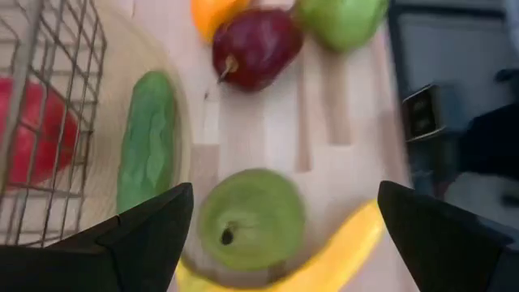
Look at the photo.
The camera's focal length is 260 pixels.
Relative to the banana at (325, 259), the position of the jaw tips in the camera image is higher.
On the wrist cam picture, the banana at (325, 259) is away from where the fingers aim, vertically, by 3.6 inches down.
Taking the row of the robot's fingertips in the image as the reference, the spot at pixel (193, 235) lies below it.
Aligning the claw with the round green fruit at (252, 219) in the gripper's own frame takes 0.6 inches to the left and 1.7 inches down.
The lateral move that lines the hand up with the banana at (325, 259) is 1.5 inches to the right.
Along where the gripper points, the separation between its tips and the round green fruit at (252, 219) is 1.7 inches.
